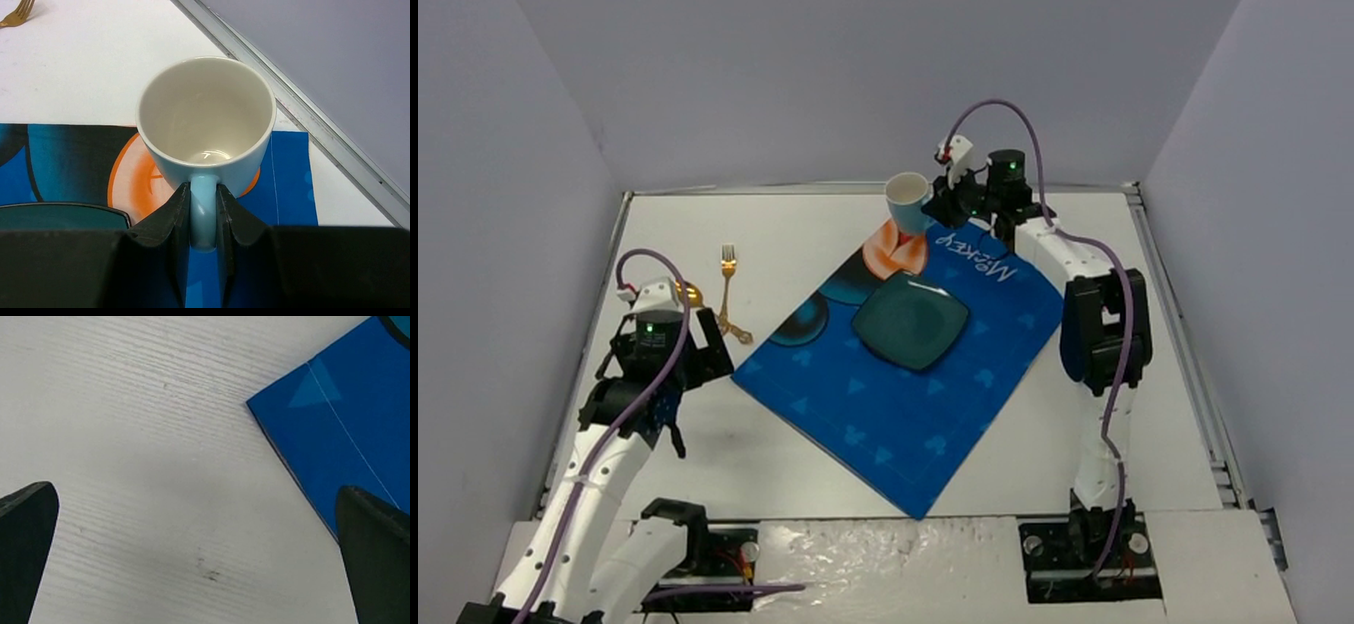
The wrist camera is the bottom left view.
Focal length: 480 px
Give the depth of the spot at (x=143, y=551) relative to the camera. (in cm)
29
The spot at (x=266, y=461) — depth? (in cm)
29
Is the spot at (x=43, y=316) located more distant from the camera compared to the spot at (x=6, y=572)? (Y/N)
Y.
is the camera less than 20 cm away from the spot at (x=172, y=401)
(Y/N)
N.
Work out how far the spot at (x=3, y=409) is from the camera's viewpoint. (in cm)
28
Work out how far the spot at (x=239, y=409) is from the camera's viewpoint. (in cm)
29
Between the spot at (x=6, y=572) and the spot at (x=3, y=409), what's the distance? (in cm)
19
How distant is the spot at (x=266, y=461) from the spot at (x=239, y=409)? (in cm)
4
